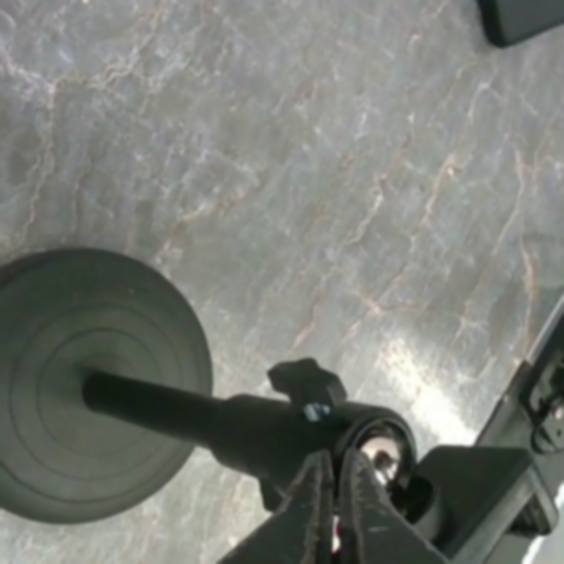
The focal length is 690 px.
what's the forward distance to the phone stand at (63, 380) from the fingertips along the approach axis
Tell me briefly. Roughly 8.5 centimeters ahead of the tips.
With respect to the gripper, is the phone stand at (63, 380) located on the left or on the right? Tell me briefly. The phone stand at (63, 380)? left.
